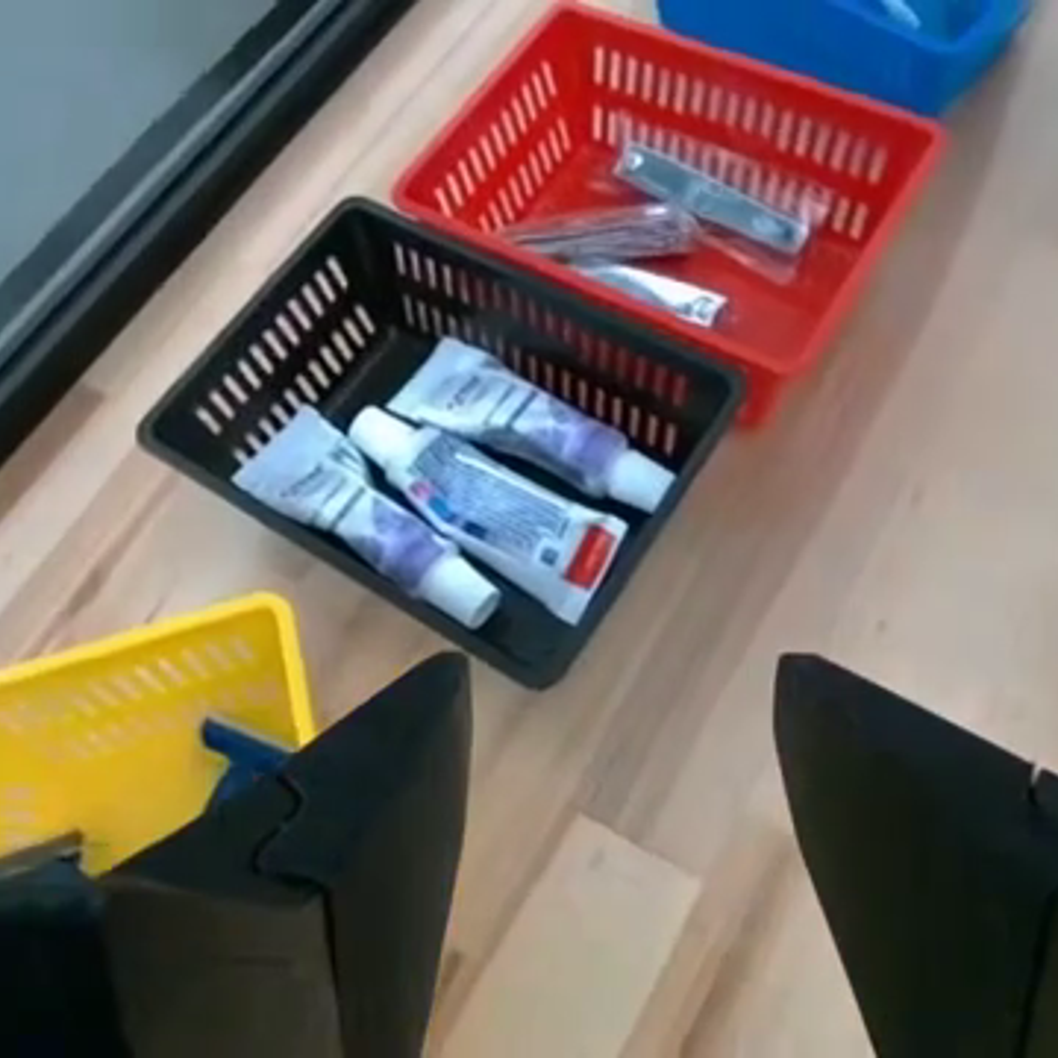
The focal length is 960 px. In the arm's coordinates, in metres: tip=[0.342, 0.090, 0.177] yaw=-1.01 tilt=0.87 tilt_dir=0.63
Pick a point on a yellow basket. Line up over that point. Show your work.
Yellow basket: at (48, 747)
Where the gripper would land: (637, 925)
Offset right in the image ≈ -0.170 m
Offset up in the image ≈ 0.047 m
Image right, in the arm's axes = (cos(yaw), sin(yaw)) = (cos(-1.01), sin(-1.01)) = (0.532, -0.847)
Image up, in the arm's axes = (-sin(yaw), cos(yaw)) = (0.847, 0.532)
Move = offset right · image right + offset up · image up = -0.170 · (0.532, -0.847) + 0.047 · (0.847, 0.532) = (-0.051, 0.169) m
New position = tip + move = (0.342, 0.090) + (-0.051, 0.169) = (0.291, 0.259) m
Distance to move = √((-0.051)² + 0.169²) = 0.177 m
Lined up to begin with (within 0.02 m)? 0.177 ≥ 0.02, so no
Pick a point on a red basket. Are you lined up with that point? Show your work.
Red basket: at (603, 83)
Where the gripper would land: (637, 925)
Offset right in the image ≈ 0.002 m
Offset up in the image ≈ 0.293 m
Image right, in the arm's axes = (cos(yaw), sin(yaw)) = (cos(-1.01), sin(-1.01)) = (0.532, -0.847)
Image up, in the arm's axes = (-sin(yaw), cos(yaw)) = (0.847, 0.532)
Move = offset right · image right + offset up · image up = 0.002 · (0.532, -0.847) + 0.293 · (0.847, 0.532) = (0.249, 0.154) m
New position = tip + move = (0.342, 0.090) + (0.249, 0.154) = (0.591, 0.244) m
Distance to move = √(0.249² + 0.154²) = 0.293 m
Lined up (within 0.02 m)? 0.293 ≥ 0.02, so no
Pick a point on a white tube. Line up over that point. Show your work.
White tube: at (465, 395)
Where the gripper would land: (637, 925)
Offset right in the image ≈ -0.050 m
Offset up in the image ≈ 0.163 m
Image right, in the arm's axes = (cos(yaw), sin(yaw)) = (cos(-1.01), sin(-1.01)) = (0.532, -0.847)
Image up, in the arm's axes = (-sin(yaw), cos(yaw)) = (0.847, 0.532)
Move = offset right · image right + offset up · image up = -0.050 · (0.532, -0.847) + 0.163 · (0.847, 0.532) = (0.111, 0.129) m
New position = tip + move = (0.342, 0.090) + (0.111, 0.129) = (0.453, 0.219) m
Distance to move = √(0.111² + 0.129²) = 0.170 m
Lined up to begin with (within 0.02 m)? 0.170 ≥ 0.02, so no
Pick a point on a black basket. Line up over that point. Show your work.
Black basket: at (380, 289)
Where the gripper would land: (637, 925)
Offset right in the image ≈ -0.082 m
Offset up in the image ≈ 0.211 m
Image right, in the arm's axes = (cos(yaw), sin(yaw)) = (cos(-1.01), sin(-1.01)) = (0.532, -0.847)
Image up, in the arm's axes = (-sin(yaw), cos(yaw)) = (0.847, 0.532)
Move = offset right · image right + offset up · image up = -0.082 · (0.532, -0.847) + 0.211 · (0.847, 0.532) = (0.135, 0.182) m
New position = tip + move = (0.342, 0.090) + (0.135, 0.182) = (0.477, 0.272) m
Distance to move = √(0.135² + 0.182²) = 0.227 m
Lined up to begin with (within 0.02 m)? 0.227 ≥ 0.02, so no
